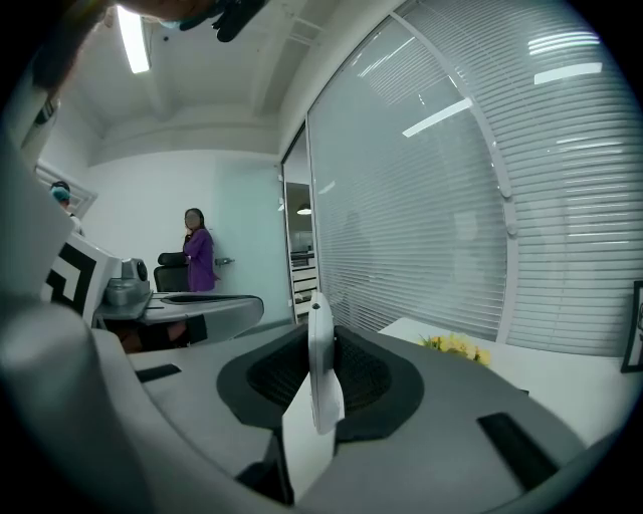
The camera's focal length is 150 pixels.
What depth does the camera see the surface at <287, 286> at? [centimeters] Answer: 209 cm
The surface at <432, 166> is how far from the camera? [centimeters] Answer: 42 cm
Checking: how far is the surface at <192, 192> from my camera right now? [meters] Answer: 1.50 m
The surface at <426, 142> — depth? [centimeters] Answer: 41 cm
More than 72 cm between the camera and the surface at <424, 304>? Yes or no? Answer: no
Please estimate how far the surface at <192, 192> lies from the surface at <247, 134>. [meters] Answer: 1.22 m
